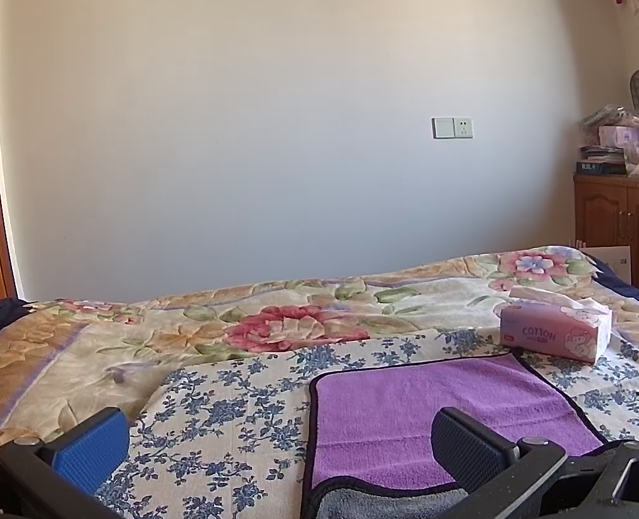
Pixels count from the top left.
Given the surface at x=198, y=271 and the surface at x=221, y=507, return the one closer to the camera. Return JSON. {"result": "surface at x=221, y=507"}
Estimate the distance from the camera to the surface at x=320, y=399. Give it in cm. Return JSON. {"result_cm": 53.6}
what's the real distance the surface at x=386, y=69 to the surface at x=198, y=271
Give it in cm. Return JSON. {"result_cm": 112.3}
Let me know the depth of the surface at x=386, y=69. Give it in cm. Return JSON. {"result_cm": 178.5}
